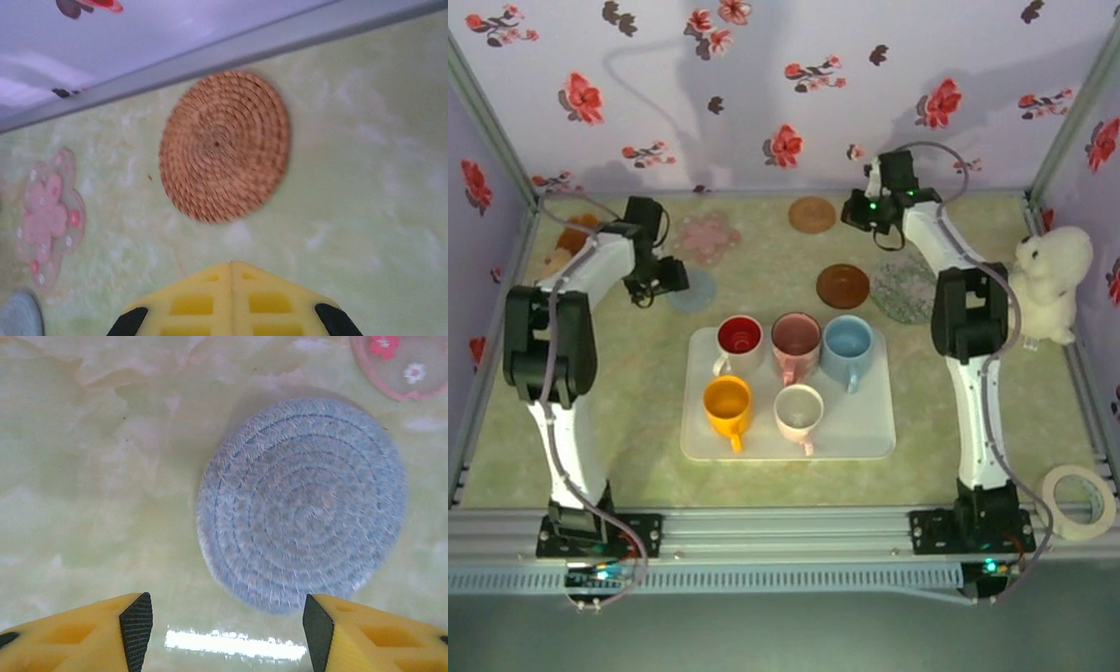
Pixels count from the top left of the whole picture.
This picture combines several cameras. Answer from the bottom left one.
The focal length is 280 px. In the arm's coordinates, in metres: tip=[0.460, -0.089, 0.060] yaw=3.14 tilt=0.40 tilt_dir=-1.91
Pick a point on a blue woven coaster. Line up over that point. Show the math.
Blue woven coaster: pixel (302, 502)
Spot straight below the gripper: (217, 555)
Offset right in the picture ≈ 0.042 m
Offset up in the picture ≈ 0.025 m
Picture right, in the arm's axes = (cos(yaw), sin(yaw)) = (cos(3.14), sin(3.14)) = (-1.000, 0.002)
Picture up, in the arm's axes = (-sin(yaw), cos(yaw)) = (-0.002, -1.000)
Move = offset right × picture right + offset up × picture up = 0.042 × (-1.000, 0.002) + 0.025 × (-0.002, -1.000) = (-0.042, -0.025) m
Target = tip + move = (0.460, -0.089) + (-0.042, -0.025) = (0.418, -0.114) m
Distance to move = √((-0.042)² + (-0.025)²) = 0.049 m
Lined up before the move (within 0.02 m)? 0.049 ≥ 0.02, so no
